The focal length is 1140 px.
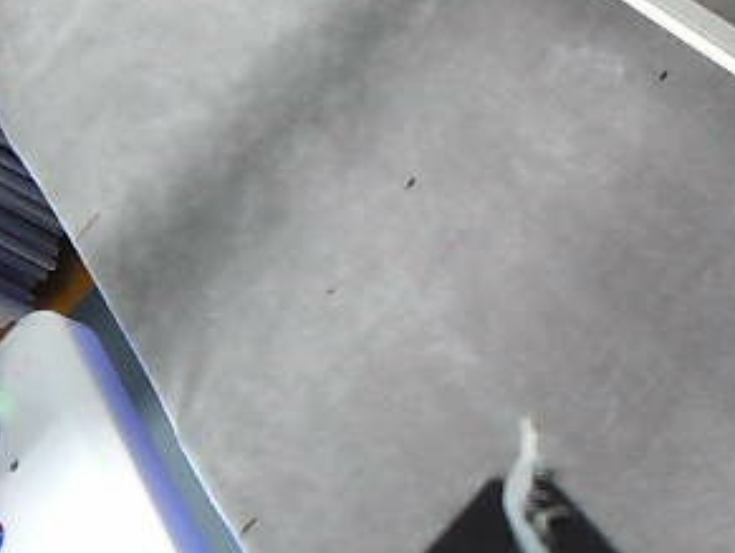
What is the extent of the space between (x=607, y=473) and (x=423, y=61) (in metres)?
0.224

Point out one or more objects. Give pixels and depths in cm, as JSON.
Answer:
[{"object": "tabletop", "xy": [531, 294], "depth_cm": 43.4}]

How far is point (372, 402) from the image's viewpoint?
0.463m

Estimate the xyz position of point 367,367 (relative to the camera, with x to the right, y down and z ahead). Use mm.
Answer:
(0, 38, 472)

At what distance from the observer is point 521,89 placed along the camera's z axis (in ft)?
1.575

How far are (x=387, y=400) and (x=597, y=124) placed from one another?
13.9 cm

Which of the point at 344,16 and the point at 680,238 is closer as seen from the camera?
the point at 680,238

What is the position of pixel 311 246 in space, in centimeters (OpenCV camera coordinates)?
(-2.5, -1.4, 52.1)

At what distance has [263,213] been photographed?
0.549m

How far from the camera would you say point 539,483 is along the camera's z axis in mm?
125

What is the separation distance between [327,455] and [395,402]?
0.037 meters

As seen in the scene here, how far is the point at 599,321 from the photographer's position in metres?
0.410

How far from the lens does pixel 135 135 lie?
25.16 inches

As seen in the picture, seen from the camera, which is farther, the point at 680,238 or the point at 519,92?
the point at 519,92

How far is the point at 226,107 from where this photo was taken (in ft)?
1.968

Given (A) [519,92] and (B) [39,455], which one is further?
(B) [39,455]

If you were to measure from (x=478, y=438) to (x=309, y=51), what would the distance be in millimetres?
241

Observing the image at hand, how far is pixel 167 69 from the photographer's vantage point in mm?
644
